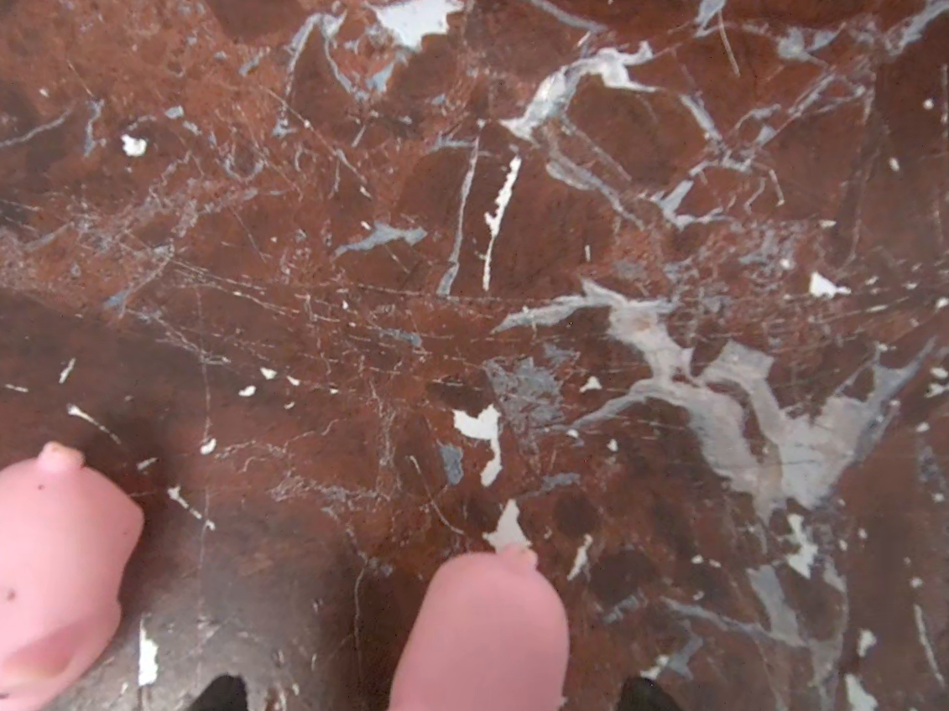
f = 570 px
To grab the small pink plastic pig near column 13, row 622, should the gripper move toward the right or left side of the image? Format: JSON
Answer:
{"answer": "left"}
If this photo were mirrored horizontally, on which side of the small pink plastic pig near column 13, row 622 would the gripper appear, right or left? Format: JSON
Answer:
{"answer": "left"}
